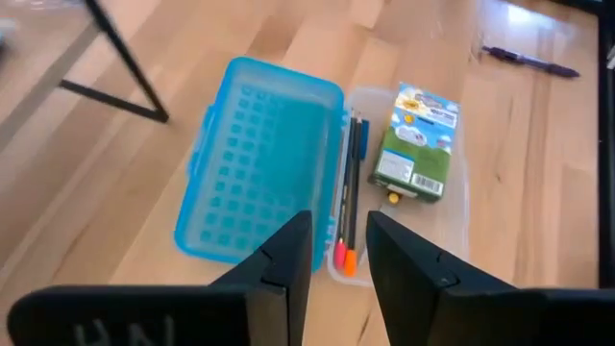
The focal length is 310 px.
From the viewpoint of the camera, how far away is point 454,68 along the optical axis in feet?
1.400

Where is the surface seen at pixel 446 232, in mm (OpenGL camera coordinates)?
(147, -61, -336)

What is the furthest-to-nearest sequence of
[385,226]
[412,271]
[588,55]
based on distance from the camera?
[588,55] → [385,226] → [412,271]

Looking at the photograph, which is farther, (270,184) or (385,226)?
(270,184)

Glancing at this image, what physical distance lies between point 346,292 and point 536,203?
25.1cm

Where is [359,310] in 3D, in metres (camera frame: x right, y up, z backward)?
(0.048, -0.130, -0.298)

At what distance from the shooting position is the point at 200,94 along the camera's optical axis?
372 mm

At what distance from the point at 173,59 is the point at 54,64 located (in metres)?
0.202

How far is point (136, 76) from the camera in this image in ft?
0.911

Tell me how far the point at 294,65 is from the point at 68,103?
26.6cm

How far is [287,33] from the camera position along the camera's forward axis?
0.422 meters

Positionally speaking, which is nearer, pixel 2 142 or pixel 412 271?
pixel 412 271

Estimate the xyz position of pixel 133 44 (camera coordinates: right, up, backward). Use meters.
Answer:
(-0.224, 0.166, -0.389)

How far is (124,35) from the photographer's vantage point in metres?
0.393

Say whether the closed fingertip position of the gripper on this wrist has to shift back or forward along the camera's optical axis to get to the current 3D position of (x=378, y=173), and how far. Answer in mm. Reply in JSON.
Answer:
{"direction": "forward", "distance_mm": 201}

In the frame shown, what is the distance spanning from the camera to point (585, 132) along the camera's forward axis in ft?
1.342

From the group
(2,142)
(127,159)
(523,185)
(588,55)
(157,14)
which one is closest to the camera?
(2,142)

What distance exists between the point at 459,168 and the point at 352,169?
0.444ft

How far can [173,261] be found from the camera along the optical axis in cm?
29.9

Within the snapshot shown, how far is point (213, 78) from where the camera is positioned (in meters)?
0.382

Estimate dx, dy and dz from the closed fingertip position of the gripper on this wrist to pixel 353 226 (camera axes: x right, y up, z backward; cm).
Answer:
(3.4, -3.2, -21.0)

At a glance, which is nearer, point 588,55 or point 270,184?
point 270,184

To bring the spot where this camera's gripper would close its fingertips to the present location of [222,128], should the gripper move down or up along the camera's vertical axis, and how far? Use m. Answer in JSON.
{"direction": "up", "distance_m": 0.070}

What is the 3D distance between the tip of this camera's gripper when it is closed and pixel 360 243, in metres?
0.222

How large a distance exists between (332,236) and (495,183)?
0.703 ft

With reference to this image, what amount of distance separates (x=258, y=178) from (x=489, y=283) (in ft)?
0.926

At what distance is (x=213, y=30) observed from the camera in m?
0.411
